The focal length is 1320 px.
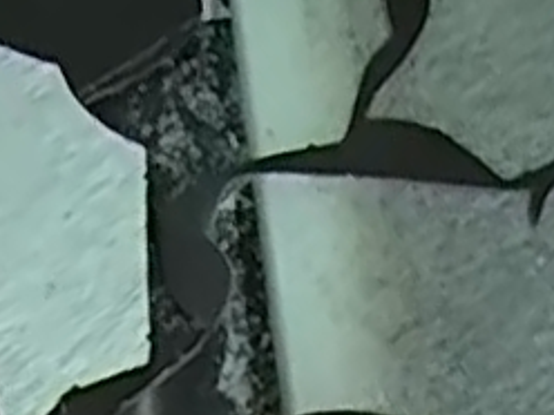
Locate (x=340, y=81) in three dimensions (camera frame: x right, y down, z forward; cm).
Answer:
(2.1, -4.1, 42.7)

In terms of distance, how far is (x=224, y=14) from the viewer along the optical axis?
0.487 metres

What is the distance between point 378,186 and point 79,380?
0.110 m

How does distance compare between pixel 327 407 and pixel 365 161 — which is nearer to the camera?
pixel 327 407

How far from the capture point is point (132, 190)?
43.7 cm

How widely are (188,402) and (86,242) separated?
0.063 metres

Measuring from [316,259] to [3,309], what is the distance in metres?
0.098

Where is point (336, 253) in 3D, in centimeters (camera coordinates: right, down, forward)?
(1.8, 1.4, 39.9)

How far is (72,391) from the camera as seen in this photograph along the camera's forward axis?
15.97 inches

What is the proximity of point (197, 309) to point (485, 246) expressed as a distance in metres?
0.092

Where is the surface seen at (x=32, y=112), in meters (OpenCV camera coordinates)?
(-0.083, -0.032, 0.447)

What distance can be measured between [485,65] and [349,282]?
0.093 m

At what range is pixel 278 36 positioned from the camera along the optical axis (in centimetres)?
44.1

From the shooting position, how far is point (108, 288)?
42.0cm

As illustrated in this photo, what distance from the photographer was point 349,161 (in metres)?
0.415

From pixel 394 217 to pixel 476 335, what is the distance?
1.75 inches

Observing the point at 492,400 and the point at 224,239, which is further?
the point at 224,239

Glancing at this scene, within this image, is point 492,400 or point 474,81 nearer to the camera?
point 492,400

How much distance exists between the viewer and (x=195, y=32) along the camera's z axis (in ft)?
1.548

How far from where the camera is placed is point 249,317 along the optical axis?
422 mm

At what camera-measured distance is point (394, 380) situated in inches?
14.95
